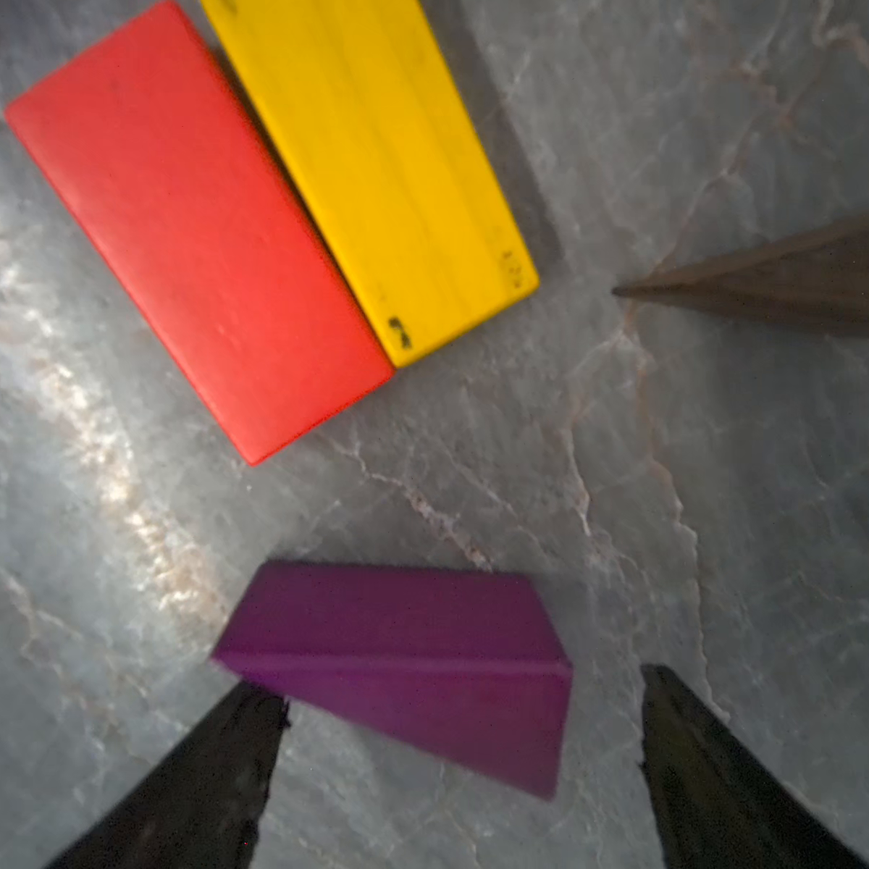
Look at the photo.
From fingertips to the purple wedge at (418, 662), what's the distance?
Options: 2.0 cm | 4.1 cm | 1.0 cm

2.0 cm

